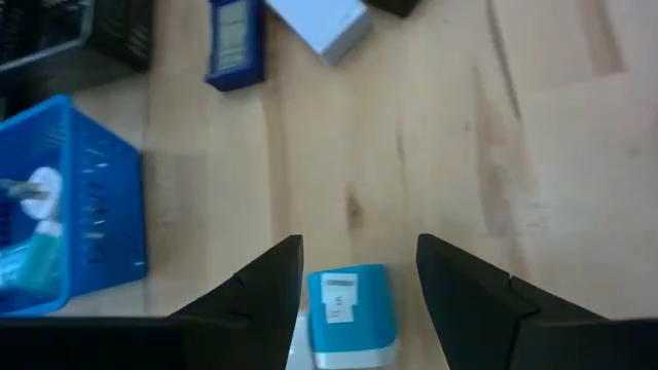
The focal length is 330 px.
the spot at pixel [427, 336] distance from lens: 15 cm
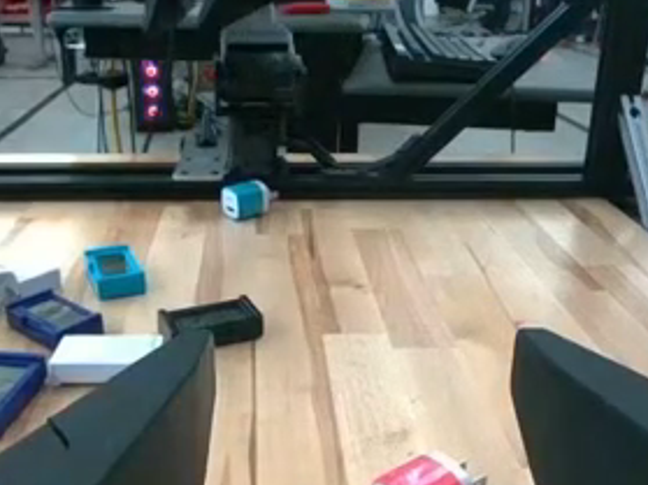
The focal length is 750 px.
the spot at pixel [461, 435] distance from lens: 41 cm
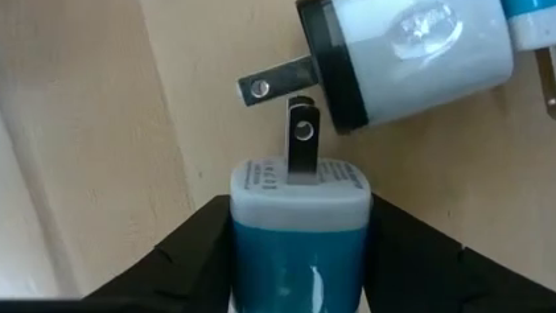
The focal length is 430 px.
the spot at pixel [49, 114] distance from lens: 11 cm
